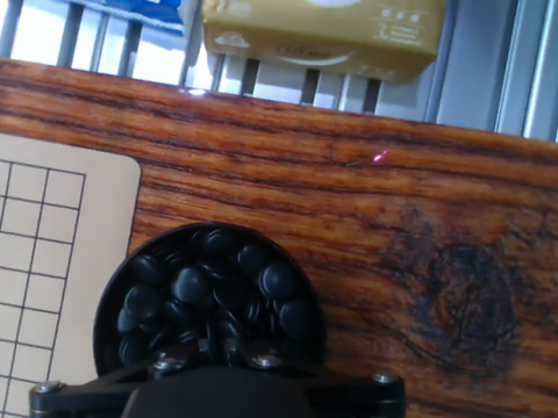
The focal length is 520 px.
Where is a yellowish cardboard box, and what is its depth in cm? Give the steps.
Location: (371, 38)
Edge pixels: (205, 41), (438, 41)
Size in the image = 438 − 205 = 233 px
Real size ≈ 13.2 cm
Distance = focal length × real size / size in the image = 520 × 13.2 / 233 = 29.5 cm
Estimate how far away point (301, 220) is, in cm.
34.6
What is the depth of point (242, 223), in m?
0.348
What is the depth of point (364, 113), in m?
0.344
